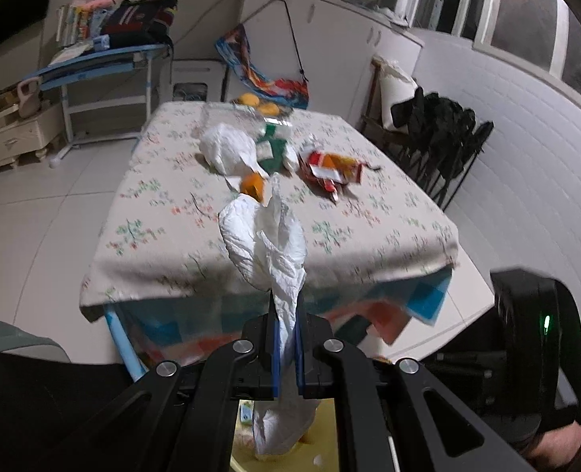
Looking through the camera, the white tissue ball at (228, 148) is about 28.9 cm away.
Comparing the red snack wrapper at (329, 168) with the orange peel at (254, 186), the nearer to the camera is the orange peel.
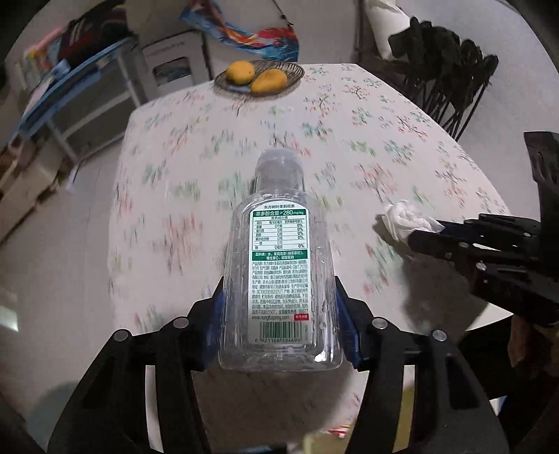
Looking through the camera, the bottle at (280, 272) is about 10.1 cm away.
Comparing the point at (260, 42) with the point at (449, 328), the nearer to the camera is the point at (449, 328).
